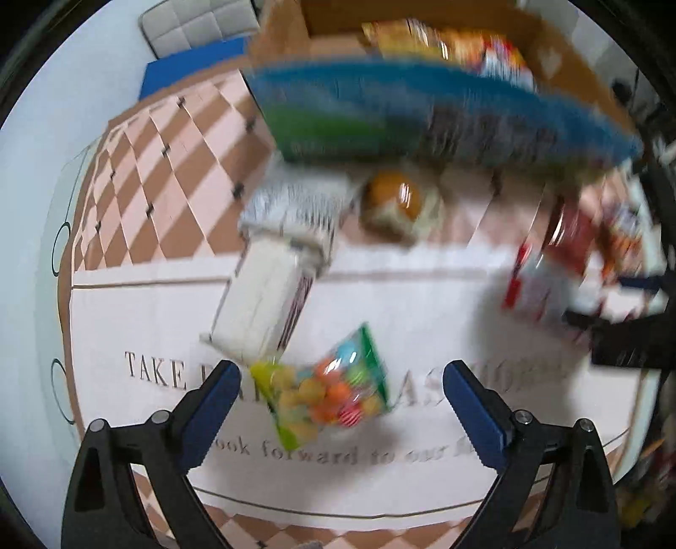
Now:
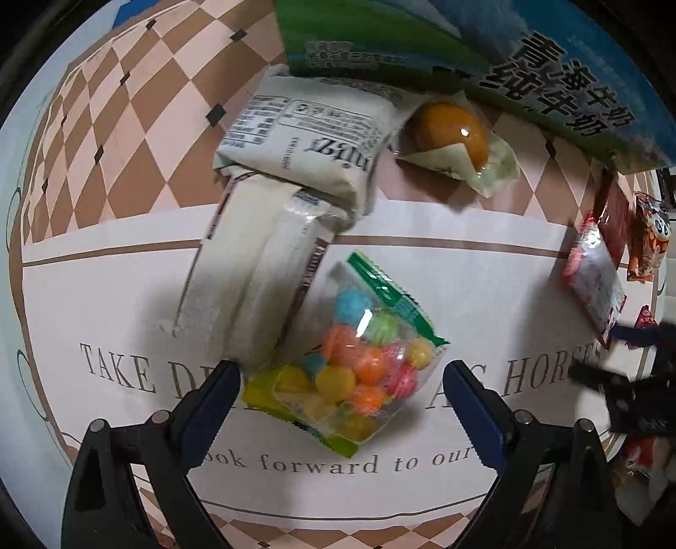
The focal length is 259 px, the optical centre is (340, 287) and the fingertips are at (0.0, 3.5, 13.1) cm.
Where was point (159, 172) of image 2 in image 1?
[200, 229]
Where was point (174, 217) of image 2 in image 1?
[210, 261]
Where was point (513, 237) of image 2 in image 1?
[456, 266]
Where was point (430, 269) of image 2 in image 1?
[384, 296]
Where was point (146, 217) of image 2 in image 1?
[190, 260]
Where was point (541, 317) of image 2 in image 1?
[491, 329]
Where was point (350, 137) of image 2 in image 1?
[318, 208]
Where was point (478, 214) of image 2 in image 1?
[423, 250]
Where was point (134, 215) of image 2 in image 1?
[180, 258]
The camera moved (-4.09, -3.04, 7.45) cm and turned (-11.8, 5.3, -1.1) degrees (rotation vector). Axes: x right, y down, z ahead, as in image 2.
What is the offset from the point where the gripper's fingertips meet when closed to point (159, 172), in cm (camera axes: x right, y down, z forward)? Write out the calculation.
Match in image 1: (200, 229)
Lens distortion: too large to triangulate
Depth ~ 15.8 cm
Right of the camera ~ -14.8 cm
Down from the camera ~ -9.4 cm
Offset = (right, down, depth) - fingertips = (-14.8, -9.4, 15.8) - (0.0, 3.5, 13.1) = (-14.8, -12.9, 2.7) cm
If I closed now, would that point be between the fingertips? no
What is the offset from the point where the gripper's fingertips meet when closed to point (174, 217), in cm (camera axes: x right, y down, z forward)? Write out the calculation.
Match in image 1: (210, 261)
Lens distortion: too large to triangulate
Depth ~ 16.1 cm
Right of the camera ~ -12.6 cm
Down from the camera ~ -5.3 cm
Offset = (right, down, depth) - fingertips = (-12.6, -5.3, 16.1) - (0.0, 3.5, 13.1) = (-12.6, -8.8, 3.0) cm
If I closed now, would that point be between the fingertips? no
